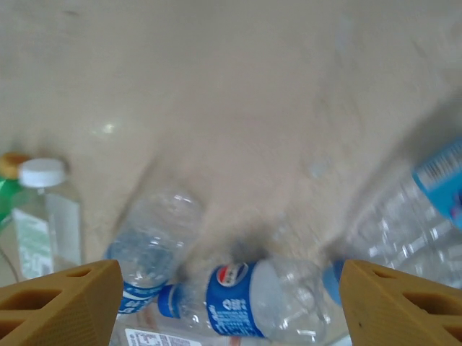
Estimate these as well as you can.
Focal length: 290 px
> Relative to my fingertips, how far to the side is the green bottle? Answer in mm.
255 millimetres left
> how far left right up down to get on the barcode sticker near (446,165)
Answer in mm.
113 millimetres right, 9 millimetres up
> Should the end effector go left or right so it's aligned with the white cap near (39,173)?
left
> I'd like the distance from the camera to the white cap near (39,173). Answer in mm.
284 millimetres
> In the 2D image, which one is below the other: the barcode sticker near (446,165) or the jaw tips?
the jaw tips
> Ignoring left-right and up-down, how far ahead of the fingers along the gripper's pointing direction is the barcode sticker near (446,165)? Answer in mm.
67 millimetres
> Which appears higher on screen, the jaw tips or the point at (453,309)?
the jaw tips
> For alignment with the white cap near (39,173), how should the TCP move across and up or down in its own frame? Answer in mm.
194 millimetres left, 57 millimetres down
